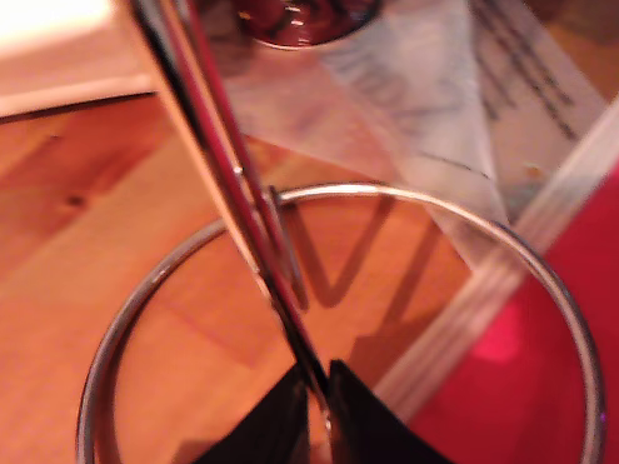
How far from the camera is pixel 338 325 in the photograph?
6.52 inches

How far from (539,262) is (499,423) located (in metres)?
0.05

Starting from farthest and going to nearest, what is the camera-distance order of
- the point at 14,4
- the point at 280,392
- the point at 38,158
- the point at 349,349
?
the point at 38,158
the point at 14,4
the point at 349,349
the point at 280,392

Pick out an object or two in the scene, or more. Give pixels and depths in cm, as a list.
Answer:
- translucent printed sheet [439,74]: 22.4 cm

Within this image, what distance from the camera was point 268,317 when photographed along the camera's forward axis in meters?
0.17

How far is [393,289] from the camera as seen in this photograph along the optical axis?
17.0 cm

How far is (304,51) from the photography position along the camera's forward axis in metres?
0.24

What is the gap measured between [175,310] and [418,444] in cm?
10.6

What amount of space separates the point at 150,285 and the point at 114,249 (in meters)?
0.02

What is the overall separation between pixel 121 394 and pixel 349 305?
2.81 inches

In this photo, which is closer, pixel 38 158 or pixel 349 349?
pixel 349 349

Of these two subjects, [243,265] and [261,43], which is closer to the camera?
[243,265]

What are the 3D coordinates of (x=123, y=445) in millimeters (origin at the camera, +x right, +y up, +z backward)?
(-51, -59, -153)

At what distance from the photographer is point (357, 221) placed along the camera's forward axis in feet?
0.62

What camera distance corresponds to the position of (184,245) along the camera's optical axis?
0.627 feet

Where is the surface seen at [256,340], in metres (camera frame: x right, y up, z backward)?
(-0.016, -0.032, -0.166)

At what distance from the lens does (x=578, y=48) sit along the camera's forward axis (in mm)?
221

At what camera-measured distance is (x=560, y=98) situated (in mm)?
207
